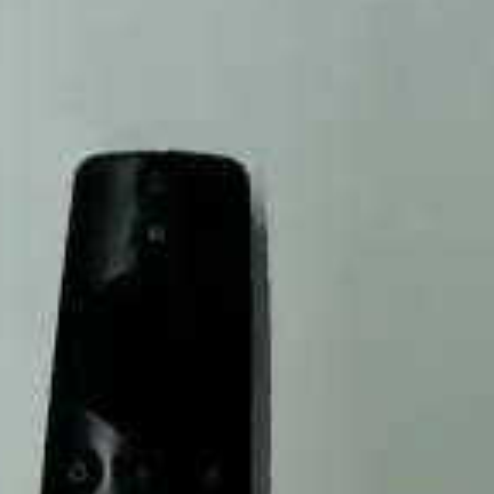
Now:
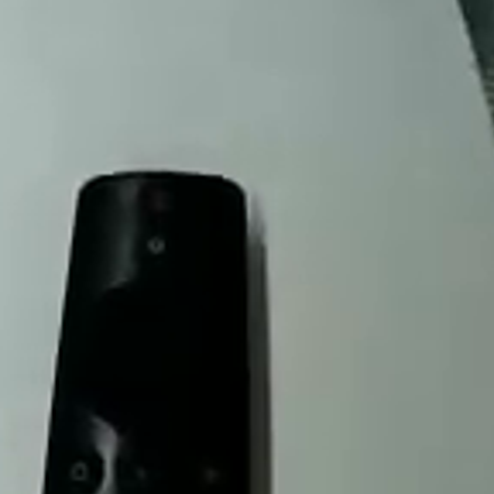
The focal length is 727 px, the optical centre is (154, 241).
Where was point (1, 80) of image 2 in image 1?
[323, 58]
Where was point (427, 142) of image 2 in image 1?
out of view
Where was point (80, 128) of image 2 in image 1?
[422, 113]
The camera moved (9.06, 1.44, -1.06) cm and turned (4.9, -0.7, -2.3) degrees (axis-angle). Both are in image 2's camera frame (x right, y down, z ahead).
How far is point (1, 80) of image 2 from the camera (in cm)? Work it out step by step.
Same point in image 1: (323, 58)
Lens distortion: too large to triangulate
Depth ≈ 19.6 cm
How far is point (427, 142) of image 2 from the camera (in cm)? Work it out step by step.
Same point in image 1: out of view, so can't triangulate
Depth ≈ 18.5 cm
